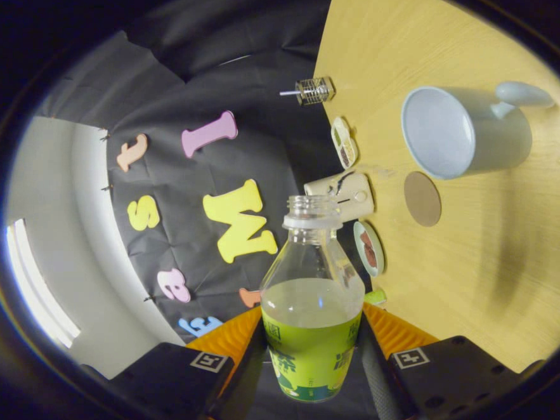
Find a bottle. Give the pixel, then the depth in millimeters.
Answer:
[312,316], 81 millimeters

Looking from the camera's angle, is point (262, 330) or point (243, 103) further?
point (243, 103)

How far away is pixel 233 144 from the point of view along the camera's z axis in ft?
2.690

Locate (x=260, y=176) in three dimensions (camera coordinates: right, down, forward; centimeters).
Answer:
(-8.3, -15.8, 82.4)

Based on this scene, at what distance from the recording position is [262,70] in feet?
2.350

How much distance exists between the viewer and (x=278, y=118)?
762 mm

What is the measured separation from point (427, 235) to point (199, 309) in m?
1.239

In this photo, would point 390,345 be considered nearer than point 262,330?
Yes

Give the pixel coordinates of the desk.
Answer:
(491,273)

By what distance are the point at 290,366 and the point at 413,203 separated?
37.7cm

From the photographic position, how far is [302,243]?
9.9 centimetres

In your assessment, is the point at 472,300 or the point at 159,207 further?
the point at 159,207

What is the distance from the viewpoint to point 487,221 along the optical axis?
0.490 ft

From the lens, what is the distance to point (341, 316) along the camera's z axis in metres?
0.081

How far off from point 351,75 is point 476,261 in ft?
1.729

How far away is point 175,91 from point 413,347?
1.277 meters

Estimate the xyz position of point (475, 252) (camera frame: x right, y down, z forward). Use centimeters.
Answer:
(26.4, 6.4, 17.6)

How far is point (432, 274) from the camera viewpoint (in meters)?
0.298

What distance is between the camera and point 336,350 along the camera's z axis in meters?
0.080
